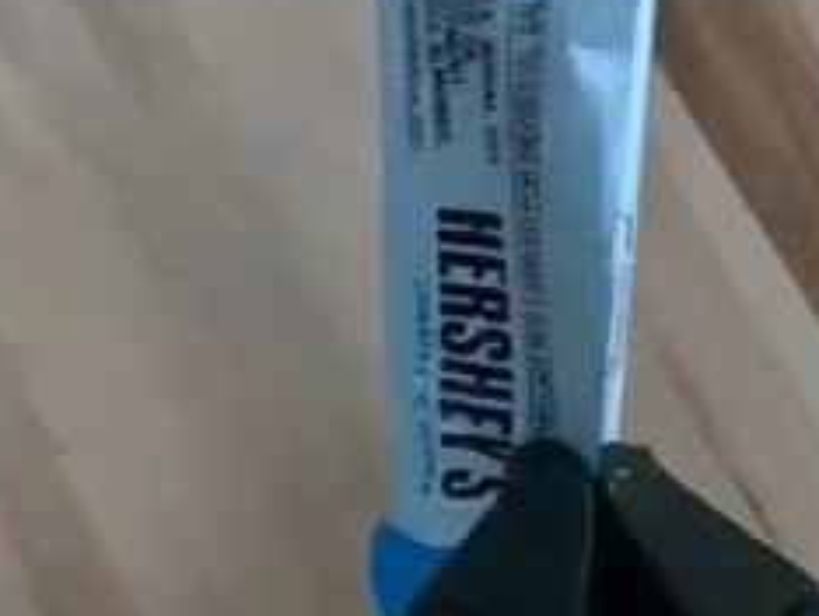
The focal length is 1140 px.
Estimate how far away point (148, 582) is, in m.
0.14
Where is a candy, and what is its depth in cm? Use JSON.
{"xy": [519, 110], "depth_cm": 10.3}
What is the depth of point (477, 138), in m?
0.11
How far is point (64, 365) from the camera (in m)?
0.14
